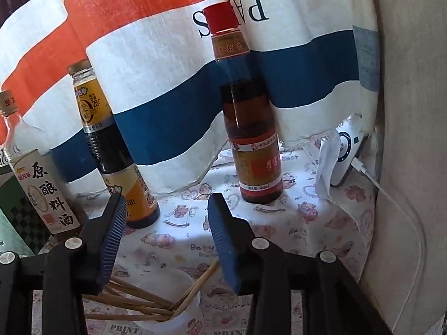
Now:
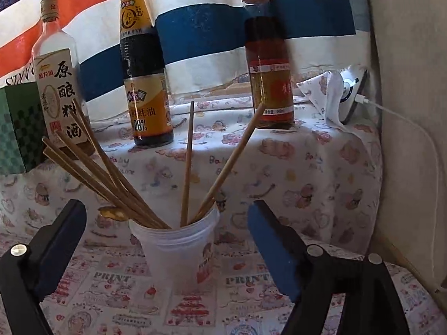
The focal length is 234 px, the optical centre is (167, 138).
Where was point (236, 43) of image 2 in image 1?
[210, 118]
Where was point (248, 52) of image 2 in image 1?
[227, 121]
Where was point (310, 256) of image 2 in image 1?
on the gripper
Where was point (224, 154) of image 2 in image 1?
[204, 242]
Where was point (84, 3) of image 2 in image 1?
[38, 87]
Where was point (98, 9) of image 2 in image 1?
[54, 91]
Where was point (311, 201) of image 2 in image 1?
hidden
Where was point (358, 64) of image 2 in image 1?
[359, 116]
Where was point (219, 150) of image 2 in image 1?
[199, 239]
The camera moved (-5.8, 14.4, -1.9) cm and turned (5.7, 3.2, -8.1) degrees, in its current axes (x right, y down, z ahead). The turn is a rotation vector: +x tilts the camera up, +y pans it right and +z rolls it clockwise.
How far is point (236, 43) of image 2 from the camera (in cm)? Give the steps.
In image 1: (210, 118)
Lens distortion: too large to triangulate
Depth ≈ 30.2 cm
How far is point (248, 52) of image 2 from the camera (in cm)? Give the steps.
In image 1: (227, 121)
Lens distortion: too large to triangulate
Depth ≈ 30.5 cm
